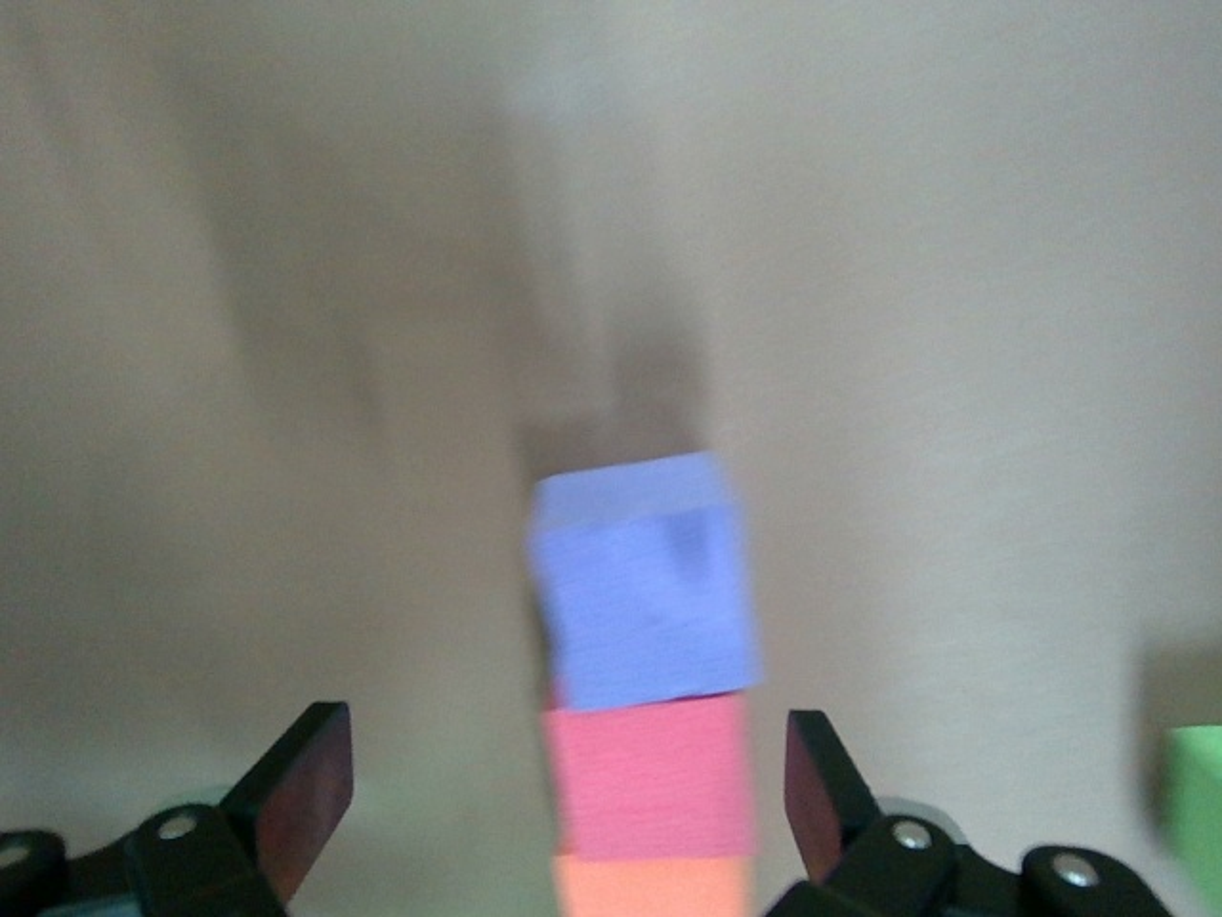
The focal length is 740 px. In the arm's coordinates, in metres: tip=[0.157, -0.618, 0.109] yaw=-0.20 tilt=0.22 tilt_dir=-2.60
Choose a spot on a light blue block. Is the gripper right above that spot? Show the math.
Light blue block: at (638, 553)
Where the gripper would land: (611, 639)
Error right in the picture: about 0.008 m
Error up in the picture: about 0.025 m
Picture right, in the arm's axes = (cos(yaw), sin(yaw)) = (cos(-0.20), sin(-0.20)) = (0.980, -0.199)
Picture up, in the arm's axes = (-sin(yaw), cos(yaw)) = (0.199, 0.980)
Move = error right * picture right + error up * picture up = 0.008 * (0.980, -0.199) + 0.025 * (0.199, 0.980) = (0.013, 0.023) m
Target = tip + move = (0.157, -0.618) + (0.013, 0.023) = (0.170, -0.595) m
Distance to move = sqrt(0.013^2 + 0.023^2) = 0.026 m
Lined up (within 0.02 m)? 0.026 >= 0.02, so no
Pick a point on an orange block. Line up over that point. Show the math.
Orange block: at (592, 887)
Where the gripper would land: (611, 639)
Error right in the picture: about -0.009 m
Error up in the picture: about -0.095 m
Picture right, in the arm's axes = (cos(yaw), sin(yaw)) = (cos(-0.20), sin(-0.20)) = (0.980, -0.199)
Picture up, in the arm's axes = (-sin(yaw), cos(yaw)) = (0.199, 0.980)
Move = error right * picture right + error up * picture up = -0.009 * (0.980, -0.199) + (-0.095) * (0.199, 0.980) = (-0.028, -0.091) m
Target = tip + move = (0.157, -0.618) + (-0.028, -0.091) = (0.129, -0.709) m
Distance to move = sqrt((-0.028)^2 + (-0.091)^2) = 0.095 m
Already lined up (within 0.02 m)? 0.095 >= 0.02, so no
